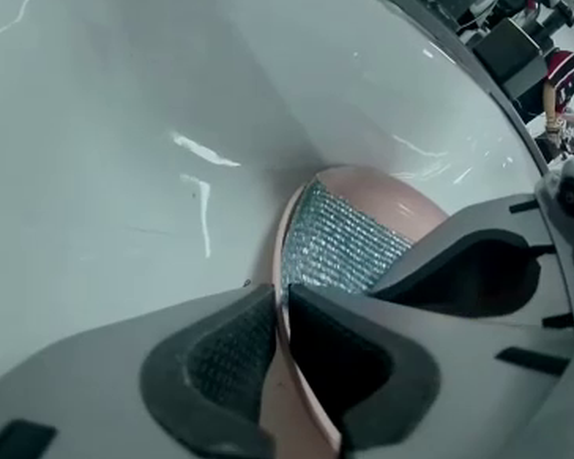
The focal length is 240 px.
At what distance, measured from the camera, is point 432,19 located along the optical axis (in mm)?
98

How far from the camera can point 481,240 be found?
0.379 feet

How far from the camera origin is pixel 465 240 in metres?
0.121

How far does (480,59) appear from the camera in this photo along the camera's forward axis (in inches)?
7.65
